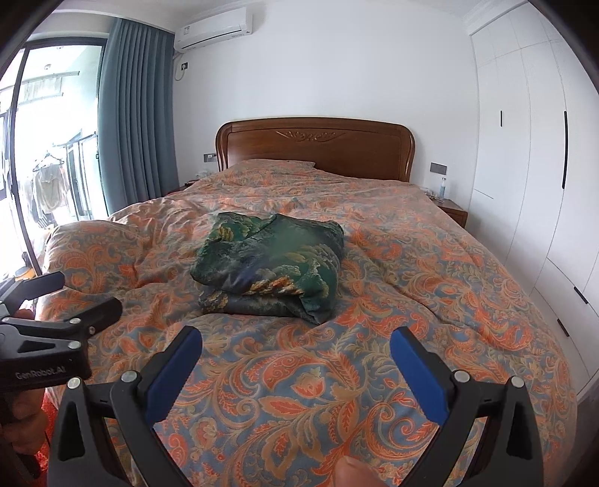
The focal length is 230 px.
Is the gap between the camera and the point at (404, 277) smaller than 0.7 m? Yep
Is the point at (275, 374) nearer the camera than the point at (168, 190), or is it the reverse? The point at (275, 374)
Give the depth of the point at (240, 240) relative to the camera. Roughly 0.44 m
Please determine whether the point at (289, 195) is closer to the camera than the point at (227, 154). Yep
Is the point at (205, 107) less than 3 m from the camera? Yep
